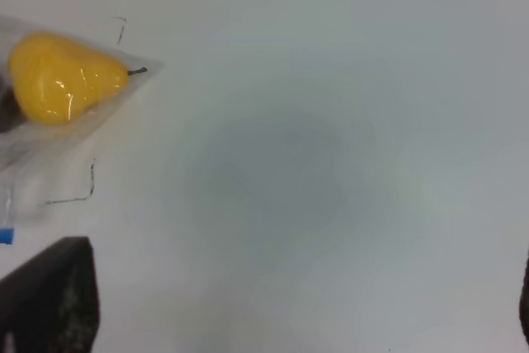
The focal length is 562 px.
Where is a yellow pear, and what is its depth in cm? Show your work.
Pixel: (64, 78)
Edges: (17, 98), (96, 49)
Size in pixels = sqrt((96 - 17)**2 + (98 - 49)**2) = 93 px
Real size ~ 7.6 cm
Distance from the camera = focal length * real size / size in pixels = 562 * 7.6 / 93 = 45.9 cm
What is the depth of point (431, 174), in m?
0.439
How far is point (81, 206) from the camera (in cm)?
43.8
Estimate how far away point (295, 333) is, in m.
0.362
